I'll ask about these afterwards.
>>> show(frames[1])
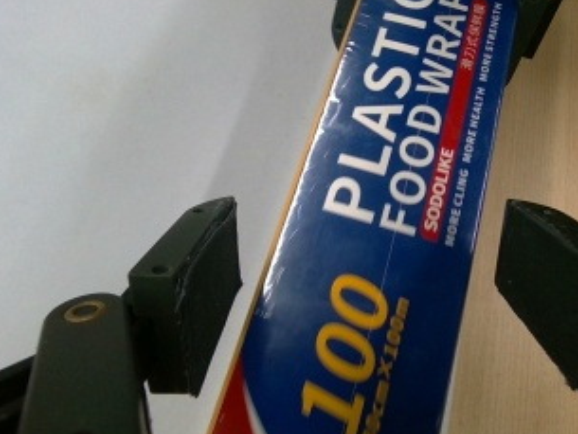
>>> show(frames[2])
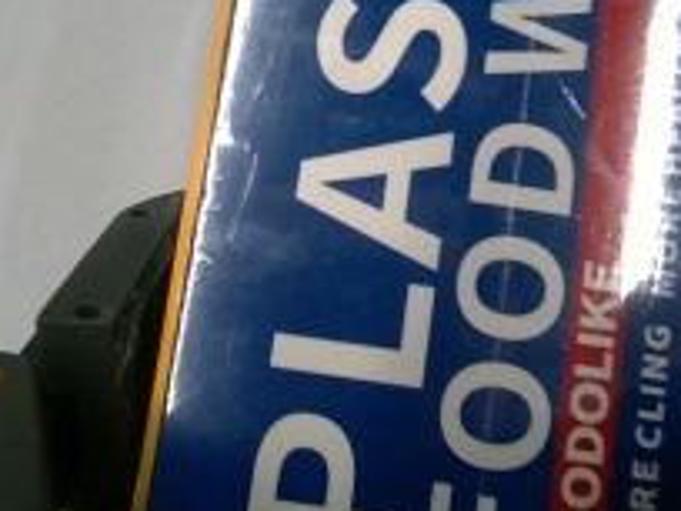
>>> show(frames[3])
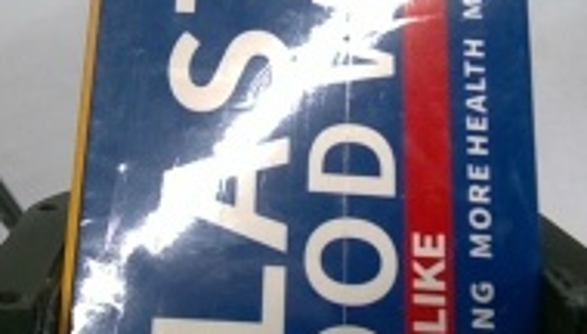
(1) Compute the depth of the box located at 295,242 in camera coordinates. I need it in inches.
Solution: 2.9
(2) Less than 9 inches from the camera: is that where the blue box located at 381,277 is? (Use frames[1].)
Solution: yes
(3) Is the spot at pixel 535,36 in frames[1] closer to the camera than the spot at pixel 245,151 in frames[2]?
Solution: no
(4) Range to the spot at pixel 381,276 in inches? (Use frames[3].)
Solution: 2.9
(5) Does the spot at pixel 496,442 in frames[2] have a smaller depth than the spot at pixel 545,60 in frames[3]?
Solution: yes
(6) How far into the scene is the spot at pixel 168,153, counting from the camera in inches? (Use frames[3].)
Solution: 3.0
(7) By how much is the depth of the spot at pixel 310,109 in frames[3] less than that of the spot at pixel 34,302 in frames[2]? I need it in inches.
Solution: 2.9
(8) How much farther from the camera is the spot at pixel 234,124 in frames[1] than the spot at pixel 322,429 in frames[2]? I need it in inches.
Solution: 5.9
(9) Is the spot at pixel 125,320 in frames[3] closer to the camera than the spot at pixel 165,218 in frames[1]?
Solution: yes
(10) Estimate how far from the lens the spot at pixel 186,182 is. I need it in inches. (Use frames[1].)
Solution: 8.1
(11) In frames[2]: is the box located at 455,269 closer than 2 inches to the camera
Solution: no
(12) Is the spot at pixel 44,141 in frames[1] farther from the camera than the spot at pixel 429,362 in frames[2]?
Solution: yes
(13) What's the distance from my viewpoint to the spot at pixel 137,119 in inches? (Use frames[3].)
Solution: 3.0
